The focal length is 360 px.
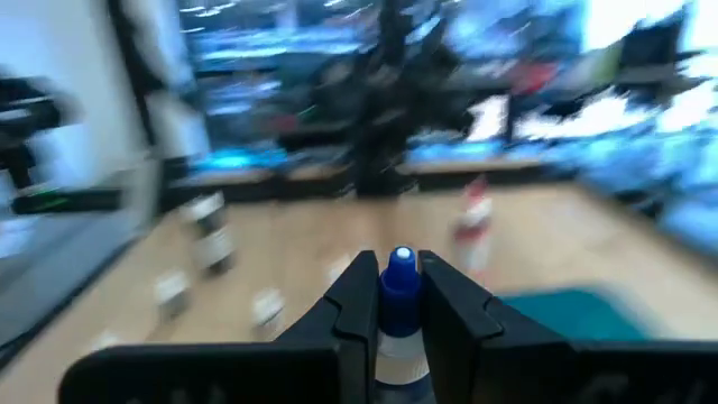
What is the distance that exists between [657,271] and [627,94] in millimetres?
2710

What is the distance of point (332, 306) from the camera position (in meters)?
0.07

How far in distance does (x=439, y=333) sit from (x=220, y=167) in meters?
0.72

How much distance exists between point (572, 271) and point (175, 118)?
0.64 m

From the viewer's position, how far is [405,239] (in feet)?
1.70

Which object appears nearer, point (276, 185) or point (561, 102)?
point (276, 185)

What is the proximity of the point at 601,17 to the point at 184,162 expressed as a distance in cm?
349.9

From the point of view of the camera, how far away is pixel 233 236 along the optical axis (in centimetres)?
54.6

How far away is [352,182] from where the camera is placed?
0.64 m

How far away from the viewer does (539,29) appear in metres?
3.02

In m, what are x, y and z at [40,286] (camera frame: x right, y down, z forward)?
(-0.398, 0.103, 0.442)

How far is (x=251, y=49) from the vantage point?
2877 mm

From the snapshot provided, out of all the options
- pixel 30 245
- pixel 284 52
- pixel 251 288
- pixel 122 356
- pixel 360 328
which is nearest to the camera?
pixel 122 356

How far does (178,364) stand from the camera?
35mm

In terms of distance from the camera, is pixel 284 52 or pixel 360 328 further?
pixel 284 52

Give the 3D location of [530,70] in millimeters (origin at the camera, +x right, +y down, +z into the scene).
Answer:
(1206, -978, 2671)

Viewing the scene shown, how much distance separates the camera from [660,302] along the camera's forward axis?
380 millimetres

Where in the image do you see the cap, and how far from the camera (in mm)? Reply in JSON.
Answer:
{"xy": [401, 266], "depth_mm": 89}
